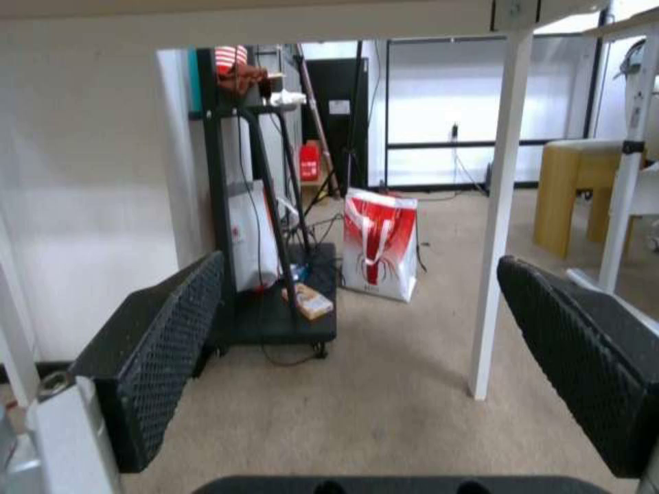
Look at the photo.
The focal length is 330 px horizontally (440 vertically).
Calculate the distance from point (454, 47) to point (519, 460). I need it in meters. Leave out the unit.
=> 2.569
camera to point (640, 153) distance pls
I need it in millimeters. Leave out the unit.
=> 1109
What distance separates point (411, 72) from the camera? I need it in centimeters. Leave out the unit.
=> 275.1
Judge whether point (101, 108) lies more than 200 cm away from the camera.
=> No.
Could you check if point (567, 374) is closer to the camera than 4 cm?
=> No.
